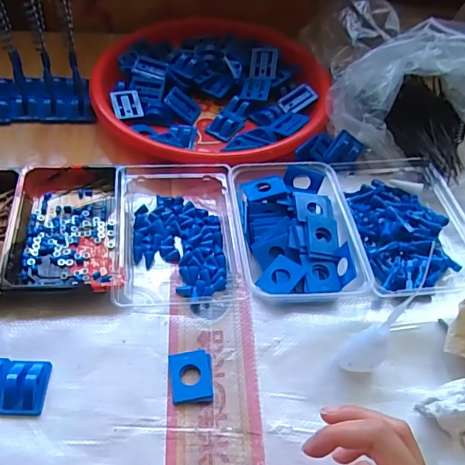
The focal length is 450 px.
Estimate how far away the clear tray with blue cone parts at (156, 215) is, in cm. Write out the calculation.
Endpoints: (178, 165), (178, 306)
Physical size ≈ 14.2 cm
Apparent size = 306 - 165 = 141 px
Depth = focal length · physical size / apparent size = 450 · 14.2 / 141 = 45.3 cm
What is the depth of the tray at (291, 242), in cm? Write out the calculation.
Endpoints: (231, 169), (369, 290)
Physical size ≈ 18.1 cm
Apparent size = √((369 - 231)² + (290 - 169)²) = 184 px
Depth = focal length · physical size / apparent size = 450 · 18.1 / 184 = 44.3 cm
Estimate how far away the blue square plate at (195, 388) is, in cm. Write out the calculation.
Endpoints: (191, 351), (191, 403)
Physical size ≈ 4.3 cm
Apparent size = 403 - 351 = 52 px
Depth = focal length · physical size / apparent size = 450 · 4.3 / 52 = 37.2 cm
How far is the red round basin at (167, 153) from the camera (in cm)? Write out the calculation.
Endpoints: (89, 86), (328, 94)
Physical size ≈ 30.6 cm
Apparent size = √((328 - 89)² + (94 - 86)²) = 239 px
Depth = focal length · physical size / apparent size = 450 · 30.6 / 239 = 57.6 cm
